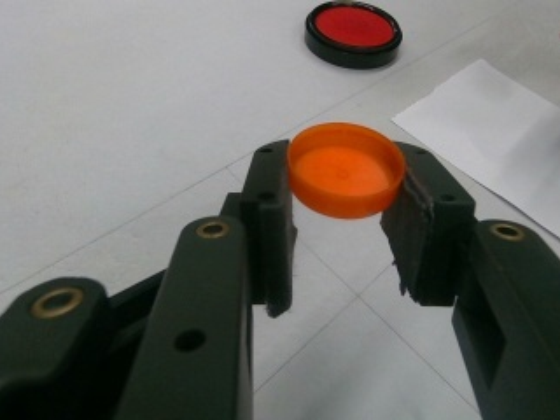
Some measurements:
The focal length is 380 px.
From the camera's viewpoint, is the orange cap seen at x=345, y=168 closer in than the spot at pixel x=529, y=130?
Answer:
Yes.
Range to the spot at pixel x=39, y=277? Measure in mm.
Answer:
160
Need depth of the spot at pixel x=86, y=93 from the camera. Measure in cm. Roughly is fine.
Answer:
23
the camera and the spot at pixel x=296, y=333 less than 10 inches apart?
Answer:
Yes.
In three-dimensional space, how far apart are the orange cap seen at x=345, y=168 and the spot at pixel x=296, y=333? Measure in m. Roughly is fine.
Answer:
0.07
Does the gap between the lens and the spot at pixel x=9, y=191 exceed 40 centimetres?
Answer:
No.
